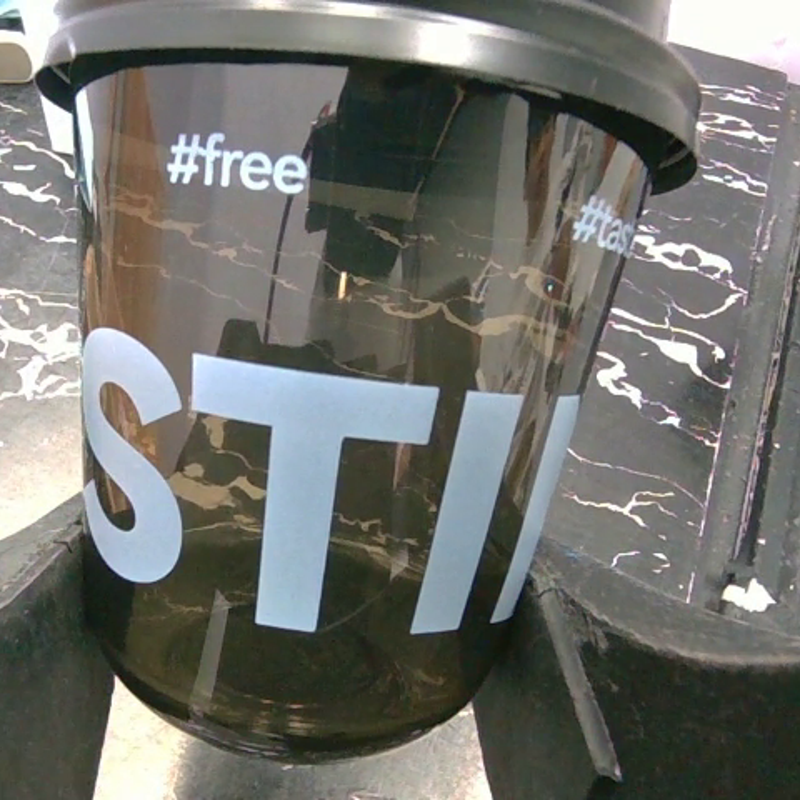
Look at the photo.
Q: If the image were rotated by two quarter turns, would the black lid seen at (x=564, y=49) sit on the right or left? Format: JSON
A: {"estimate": "left"}
Q: From the camera's view, can you rule out the lidless dark cup seen at (x=367, y=170) being to the left of the black lid seen at (x=564, y=49)? Format: JSON
A: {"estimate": "no"}
